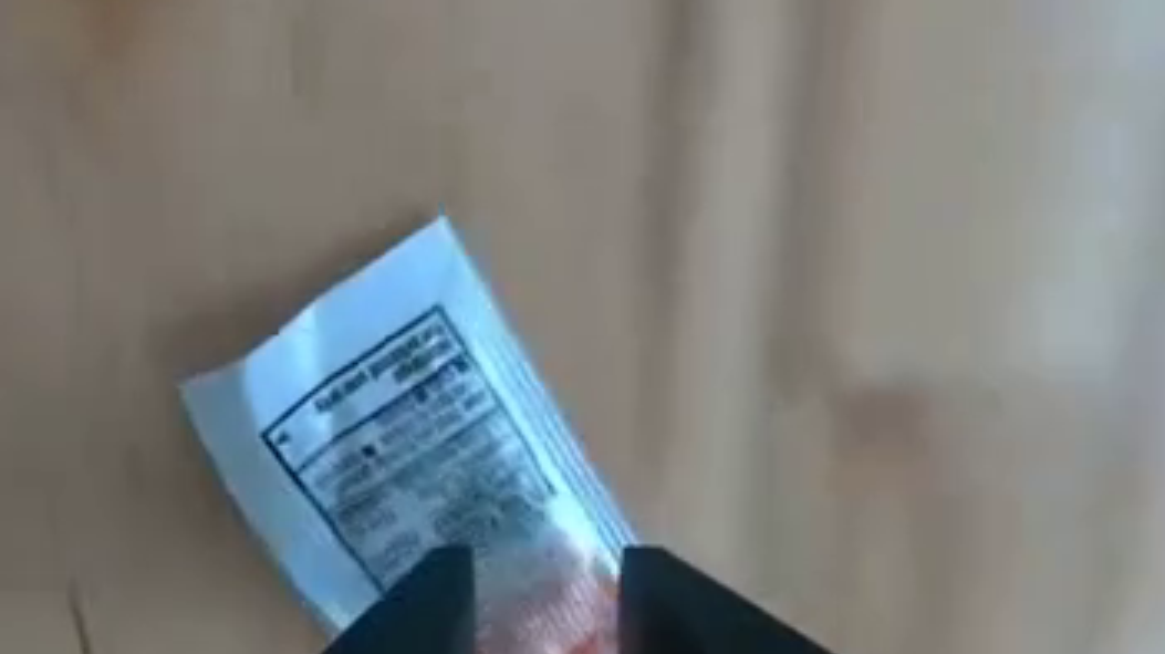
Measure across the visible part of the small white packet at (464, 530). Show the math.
True size: about 3.3 cm
Opposite edges: (325, 622), (583, 453)
Apparent size = sqrt((583 - 325)^2 + (622 - 453)^2) = 308 px
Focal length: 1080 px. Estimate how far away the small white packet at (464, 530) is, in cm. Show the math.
Depth = focal length * true size / apparent size = 1080 * 3.3 / 308 = 11.6 cm
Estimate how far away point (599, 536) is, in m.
0.118
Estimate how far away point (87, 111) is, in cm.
9.6
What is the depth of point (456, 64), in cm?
10.1
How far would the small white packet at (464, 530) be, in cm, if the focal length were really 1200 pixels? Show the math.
Depth = focal length * true size / apparent size = 1200 * 3.3 / 308 = 12.9 cm
